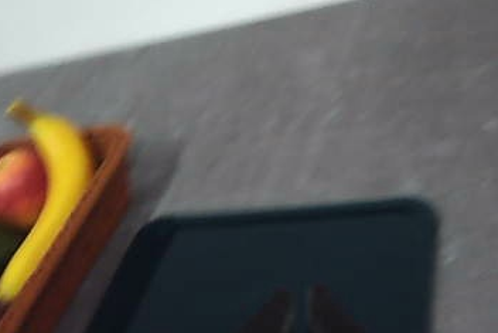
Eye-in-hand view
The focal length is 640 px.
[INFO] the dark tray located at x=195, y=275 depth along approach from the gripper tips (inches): 13.2
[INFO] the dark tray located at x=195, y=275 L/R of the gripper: left
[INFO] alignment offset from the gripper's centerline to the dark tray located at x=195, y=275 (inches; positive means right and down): [-3.2, 8.0]
